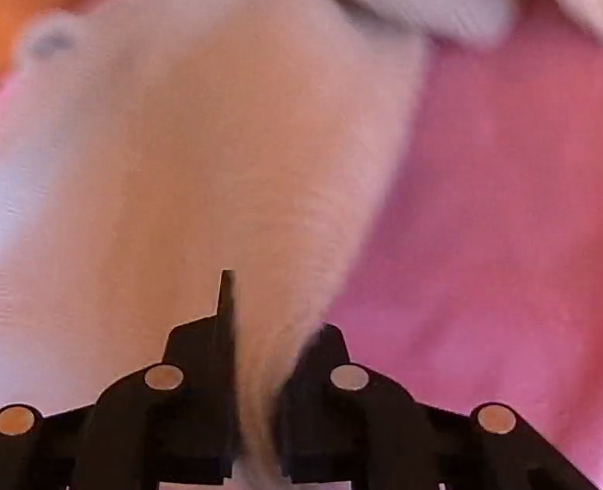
Input: Say the depth of the surface at (x=528, y=120).
Output: Looks like 7.7 in.
Input: Does the surface at (x=500, y=429) sit beyond the 5 in mark from the camera?
Output: no
Input: does the surface at (x=411, y=306) sit further than 10 in away from the lens
Output: no
Input: Between the surface at (x=470, y=377) and the surface at (x=472, y=194), what's closest to the camera?
Output: The surface at (x=470, y=377) is the nearer one.
Input: When you look at this photo, can you tell me which of the two, the surface at (x=518, y=201) or the surface at (x=367, y=388), is positioned farther away from the camera that took it?
Output: I think the surface at (x=518, y=201).
